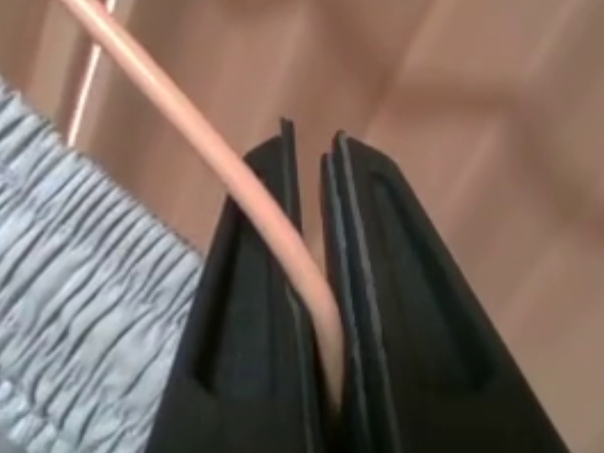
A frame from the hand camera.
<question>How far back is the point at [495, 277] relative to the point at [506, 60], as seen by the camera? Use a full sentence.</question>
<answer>The difference in camera distance, the point at [495, 277] minus the point at [506, 60], is 96 millimeters.</answer>
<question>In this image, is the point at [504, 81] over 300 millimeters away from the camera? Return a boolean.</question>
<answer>true</answer>
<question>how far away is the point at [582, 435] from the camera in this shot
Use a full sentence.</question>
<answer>The depth of the point at [582, 435] is 703 millimeters.</answer>
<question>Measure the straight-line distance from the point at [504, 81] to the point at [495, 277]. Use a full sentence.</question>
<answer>The estimated distance from the point at [495, 277] to the point at [504, 81] is 178 millimeters.</answer>
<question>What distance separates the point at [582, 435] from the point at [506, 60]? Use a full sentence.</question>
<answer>Measured in 3D, the distance from the point at [582, 435] to the point at [506, 60] is 364 millimeters.</answer>
